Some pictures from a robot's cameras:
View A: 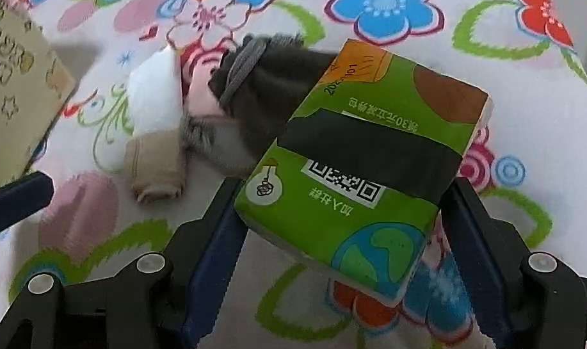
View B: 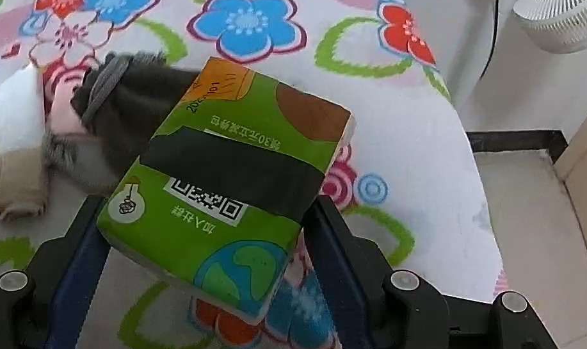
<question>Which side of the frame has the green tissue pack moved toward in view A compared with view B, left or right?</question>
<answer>Right.</answer>
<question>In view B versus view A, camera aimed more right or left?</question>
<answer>Right.</answer>
